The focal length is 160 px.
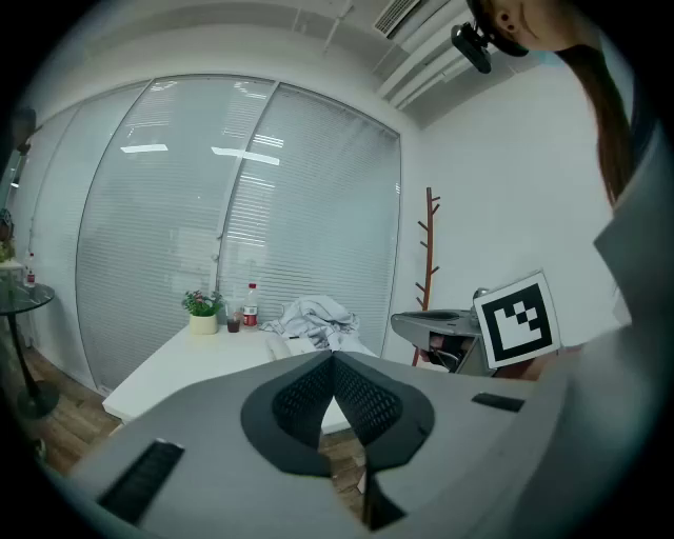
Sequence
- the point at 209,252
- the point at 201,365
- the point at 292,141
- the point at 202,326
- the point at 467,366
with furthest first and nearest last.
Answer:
1. the point at 292,141
2. the point at 209,252
3. the point at 202,326
4. the point at 201,365
5. the point at 467,366

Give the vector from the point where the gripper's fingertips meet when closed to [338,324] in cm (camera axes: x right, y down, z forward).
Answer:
(0.0, 21.9, 65.4)

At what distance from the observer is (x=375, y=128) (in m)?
1.036

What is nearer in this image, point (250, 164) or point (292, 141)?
point (250, 164)

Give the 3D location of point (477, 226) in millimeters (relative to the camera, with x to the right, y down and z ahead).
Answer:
(848, -261, 757)

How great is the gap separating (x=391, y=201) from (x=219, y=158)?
3.688 feet

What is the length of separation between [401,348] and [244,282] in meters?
1.126

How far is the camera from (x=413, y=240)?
1.121m

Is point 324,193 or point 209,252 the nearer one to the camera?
point 209,252

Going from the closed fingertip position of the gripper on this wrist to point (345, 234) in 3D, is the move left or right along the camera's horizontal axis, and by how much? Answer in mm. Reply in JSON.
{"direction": "right", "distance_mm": 46}

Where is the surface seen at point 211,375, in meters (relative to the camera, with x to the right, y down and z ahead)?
(-0.346, 0.290, 0.320)

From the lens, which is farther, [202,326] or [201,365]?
[202,326]

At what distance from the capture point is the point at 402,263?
1.102 m

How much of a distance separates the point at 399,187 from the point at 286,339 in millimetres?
1268

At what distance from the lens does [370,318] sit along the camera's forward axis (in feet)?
3.390

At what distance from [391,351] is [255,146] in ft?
5.279

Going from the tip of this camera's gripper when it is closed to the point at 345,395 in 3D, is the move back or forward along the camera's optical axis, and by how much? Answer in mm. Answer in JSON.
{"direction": "back", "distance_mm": 25}

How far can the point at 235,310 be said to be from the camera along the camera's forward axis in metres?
0.623

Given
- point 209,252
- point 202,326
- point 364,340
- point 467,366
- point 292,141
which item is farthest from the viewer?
point 364,340

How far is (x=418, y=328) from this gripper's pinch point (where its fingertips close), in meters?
0.108

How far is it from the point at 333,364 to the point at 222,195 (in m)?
0.900

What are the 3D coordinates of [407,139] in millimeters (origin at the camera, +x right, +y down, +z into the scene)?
(640, -1197, 1141)

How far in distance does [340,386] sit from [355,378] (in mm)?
23

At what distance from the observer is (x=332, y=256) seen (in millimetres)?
913

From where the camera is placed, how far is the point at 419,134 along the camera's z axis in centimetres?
112.4

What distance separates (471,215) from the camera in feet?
2.592

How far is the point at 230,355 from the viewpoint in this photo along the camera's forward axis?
441mm
